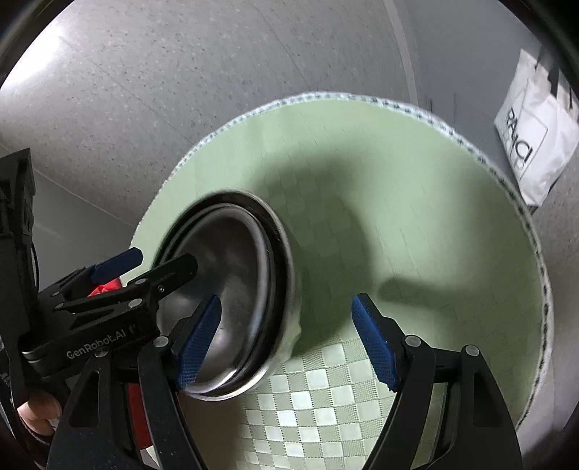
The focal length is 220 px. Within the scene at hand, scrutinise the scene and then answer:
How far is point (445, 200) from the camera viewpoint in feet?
0.422

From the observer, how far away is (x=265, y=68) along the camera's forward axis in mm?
690

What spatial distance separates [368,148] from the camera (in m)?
0.174

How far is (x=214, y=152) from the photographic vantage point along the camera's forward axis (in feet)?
0.953

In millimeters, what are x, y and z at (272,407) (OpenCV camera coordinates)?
(-10, 125, 135)

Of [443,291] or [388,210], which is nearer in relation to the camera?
[443,291]

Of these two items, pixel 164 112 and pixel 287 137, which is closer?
pixel 287 137

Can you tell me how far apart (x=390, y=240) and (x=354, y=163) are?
75mm

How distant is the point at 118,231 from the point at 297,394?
1371 mm

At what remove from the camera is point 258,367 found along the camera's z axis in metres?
0.100

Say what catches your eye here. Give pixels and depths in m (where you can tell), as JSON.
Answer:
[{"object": "white tote bag", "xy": [532, 134]}, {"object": "cloth", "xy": [318, 409], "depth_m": 0.121}]

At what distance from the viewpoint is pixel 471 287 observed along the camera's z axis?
10.2 cm

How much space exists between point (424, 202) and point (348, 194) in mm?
60

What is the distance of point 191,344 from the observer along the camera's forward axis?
0.251ft

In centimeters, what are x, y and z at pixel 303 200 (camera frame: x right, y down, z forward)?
(1.5, -3.5, 18.7)

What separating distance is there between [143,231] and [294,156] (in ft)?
0.965

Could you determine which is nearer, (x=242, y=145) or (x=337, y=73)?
(x=242, y=145)

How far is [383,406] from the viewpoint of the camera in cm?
10.3
